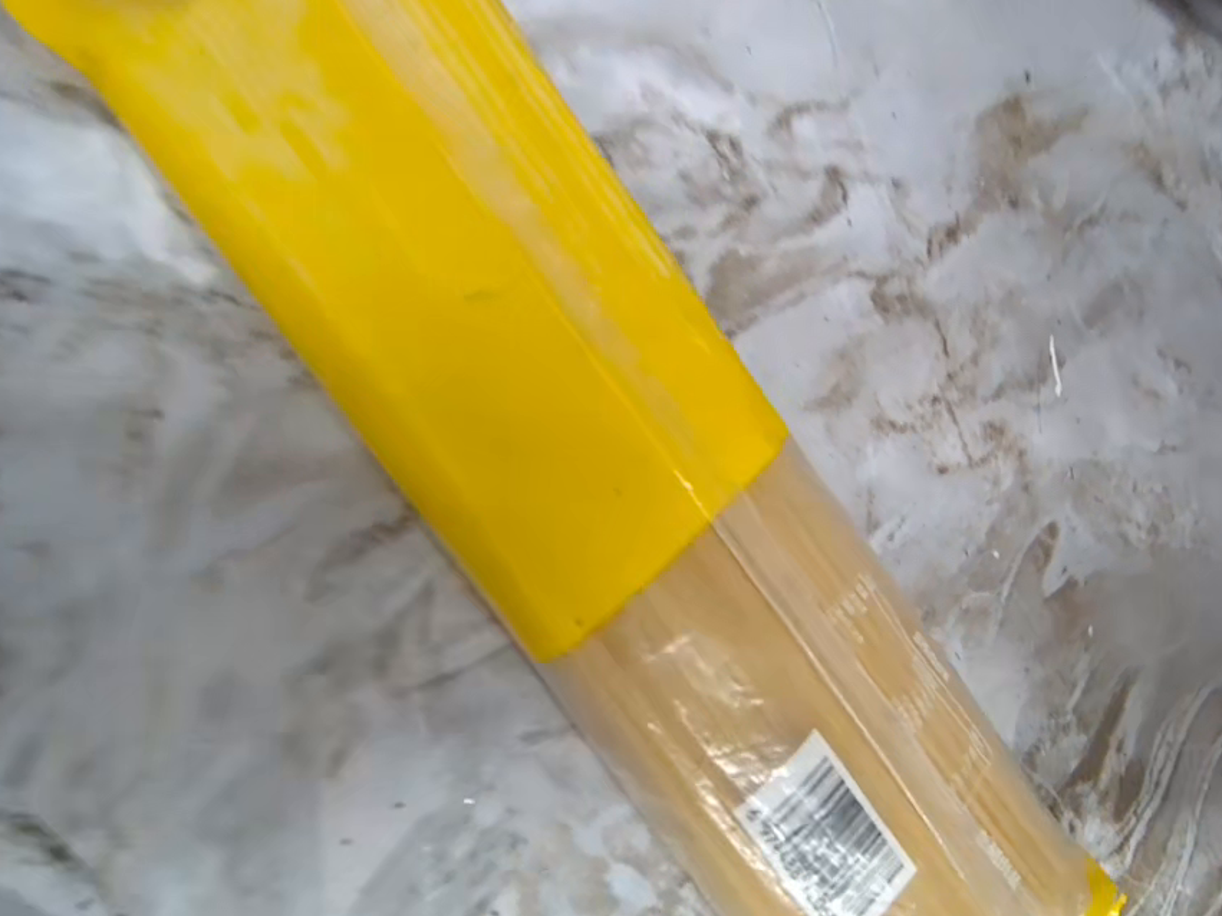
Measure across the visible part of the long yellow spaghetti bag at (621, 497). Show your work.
Actual size ≈ 7.1 cm
Edge pixels: (487, 600), (759, 393)
Apparent size = sqrt((759 - 487)^2 + (600 - 393)^2) = 342 px
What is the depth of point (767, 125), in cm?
25.7
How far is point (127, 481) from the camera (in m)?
0.18
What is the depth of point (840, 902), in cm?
20.0
